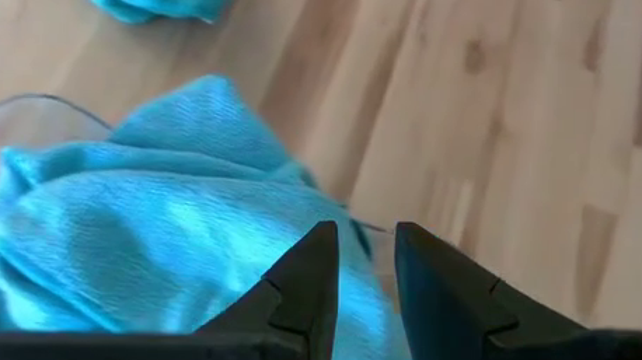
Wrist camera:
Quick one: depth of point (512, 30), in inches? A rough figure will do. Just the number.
16
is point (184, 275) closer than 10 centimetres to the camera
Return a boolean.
False
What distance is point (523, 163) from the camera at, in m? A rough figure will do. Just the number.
0.37
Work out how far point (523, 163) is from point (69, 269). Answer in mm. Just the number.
328
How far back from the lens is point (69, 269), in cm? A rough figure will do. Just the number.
18
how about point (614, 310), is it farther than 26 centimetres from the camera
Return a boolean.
True
